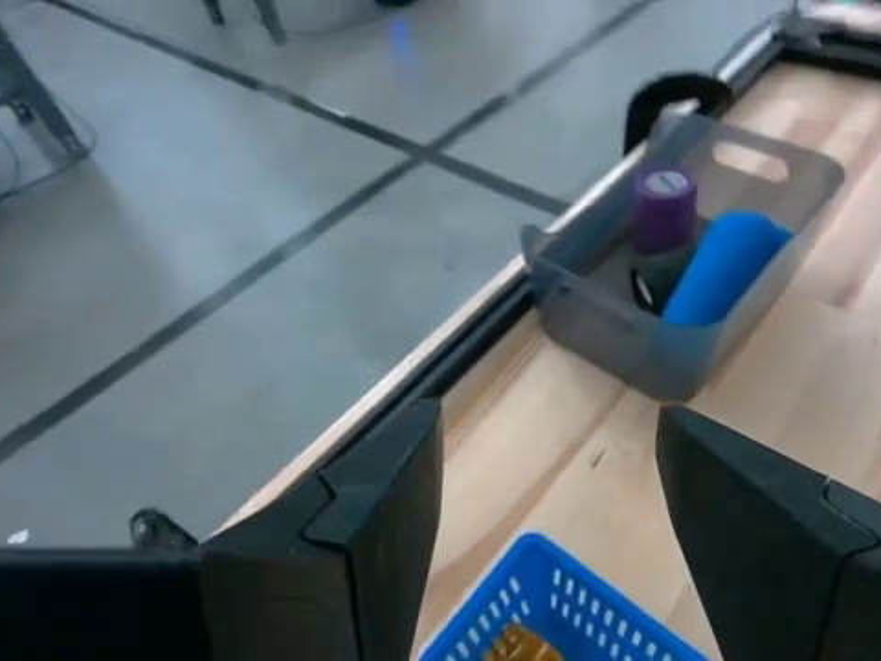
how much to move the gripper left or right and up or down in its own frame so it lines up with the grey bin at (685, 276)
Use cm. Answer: The gripper should go 11 cm right and 4 cm down.
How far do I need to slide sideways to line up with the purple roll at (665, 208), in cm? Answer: 11 cm right, approximately.
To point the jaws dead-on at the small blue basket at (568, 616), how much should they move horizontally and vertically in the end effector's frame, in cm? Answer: Go 2 cm right and 17 cm down.
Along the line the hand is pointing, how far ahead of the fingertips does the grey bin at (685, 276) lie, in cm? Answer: Still 27 cm.
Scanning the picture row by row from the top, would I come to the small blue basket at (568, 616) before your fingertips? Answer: No.
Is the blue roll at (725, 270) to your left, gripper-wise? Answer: No
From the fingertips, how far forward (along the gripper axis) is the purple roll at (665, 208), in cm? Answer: 34 cm more.
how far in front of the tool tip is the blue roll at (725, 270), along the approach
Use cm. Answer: Approx. 26 cm.
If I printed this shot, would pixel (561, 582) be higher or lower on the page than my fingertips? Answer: Pixel (561, 582) is lower in the shot.
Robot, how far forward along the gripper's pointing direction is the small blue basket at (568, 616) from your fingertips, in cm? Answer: Close to 13 cm.
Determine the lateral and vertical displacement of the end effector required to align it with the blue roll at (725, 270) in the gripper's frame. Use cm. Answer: Shift 13 cm right and 3 cm down.
